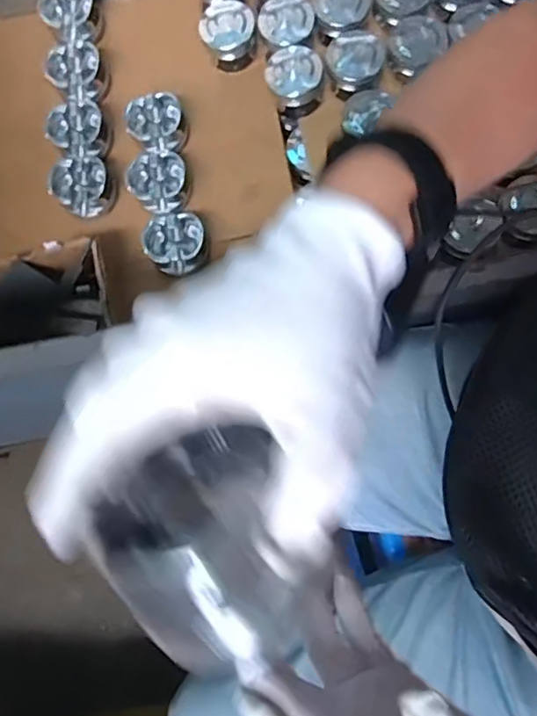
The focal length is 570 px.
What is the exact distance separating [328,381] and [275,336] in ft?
0.078

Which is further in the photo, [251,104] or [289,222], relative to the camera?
[251,104]

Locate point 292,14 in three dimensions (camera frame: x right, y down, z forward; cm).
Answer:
(3.5, -50.8, 84.2)

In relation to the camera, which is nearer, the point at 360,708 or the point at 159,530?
the point at 159,530

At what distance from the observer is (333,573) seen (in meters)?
0.314

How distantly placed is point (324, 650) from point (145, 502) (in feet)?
0.480

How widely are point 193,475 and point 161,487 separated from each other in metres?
0.014

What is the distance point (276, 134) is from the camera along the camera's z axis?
0.857 metres

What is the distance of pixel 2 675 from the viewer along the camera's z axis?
0.888 m

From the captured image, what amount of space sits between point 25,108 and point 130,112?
20.6 cm

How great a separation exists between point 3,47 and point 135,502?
977 millimetres

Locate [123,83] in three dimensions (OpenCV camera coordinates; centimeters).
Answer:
(-22.5, -42.6, 89.1)

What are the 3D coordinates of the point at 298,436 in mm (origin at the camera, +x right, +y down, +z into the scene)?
(10, 25, 185)

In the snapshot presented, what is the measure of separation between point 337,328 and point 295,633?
176mm

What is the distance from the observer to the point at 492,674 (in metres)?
0.433

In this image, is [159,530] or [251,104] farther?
[251,104]

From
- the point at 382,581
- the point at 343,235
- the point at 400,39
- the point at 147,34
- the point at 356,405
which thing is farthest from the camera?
the point at 147,34

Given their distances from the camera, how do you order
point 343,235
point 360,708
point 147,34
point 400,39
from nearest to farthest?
point 343,235
point 360,708
point 400,39
point 147,34

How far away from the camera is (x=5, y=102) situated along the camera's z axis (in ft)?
3.048

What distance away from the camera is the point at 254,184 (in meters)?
0.847

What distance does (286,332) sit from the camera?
0.196 metres

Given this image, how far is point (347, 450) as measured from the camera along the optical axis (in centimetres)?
18.5

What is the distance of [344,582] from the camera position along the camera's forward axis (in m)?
0.313
